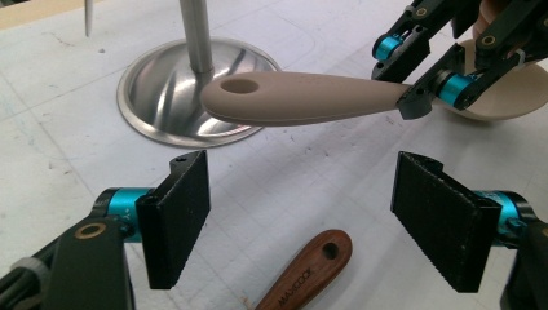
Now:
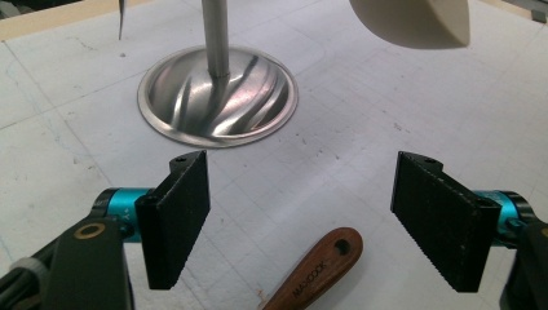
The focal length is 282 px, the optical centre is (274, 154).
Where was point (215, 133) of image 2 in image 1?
[199, 132]
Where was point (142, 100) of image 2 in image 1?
[122, 98]
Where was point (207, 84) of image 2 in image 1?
[190, 80]
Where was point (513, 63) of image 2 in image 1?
hidden
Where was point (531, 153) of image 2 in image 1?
[527, 144]
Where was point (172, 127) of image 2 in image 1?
[154, 127]
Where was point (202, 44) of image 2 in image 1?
[184, 37]
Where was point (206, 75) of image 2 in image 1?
[188, 71]
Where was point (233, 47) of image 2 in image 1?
[218, 39]
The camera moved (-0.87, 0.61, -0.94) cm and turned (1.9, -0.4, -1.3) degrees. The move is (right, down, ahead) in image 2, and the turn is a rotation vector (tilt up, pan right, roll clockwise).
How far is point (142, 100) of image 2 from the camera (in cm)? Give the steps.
Same point in image 1: (122, 98)
Lens distortion: small
Without the rotation = (122, 98) rotated by (-1.9, 0.4, 1.3) degrees = (127, 104)
Disparity in x = 127 - 142 = -15 px
Pixels from centre = 127 - 274 = -147 px
Depth = (focal length * move right - pixels from centre * move ahead) / disparity = (282 * (-0.87) - (-147) * (-0.94)) / (-15) = (-245.34 - 138.18) / (-15) = -383.52 / (-15) = 25.6 cm
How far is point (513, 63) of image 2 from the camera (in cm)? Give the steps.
Same point in image 1: hidden, so can't triangulate
Depth by eye: about 35.0 cm
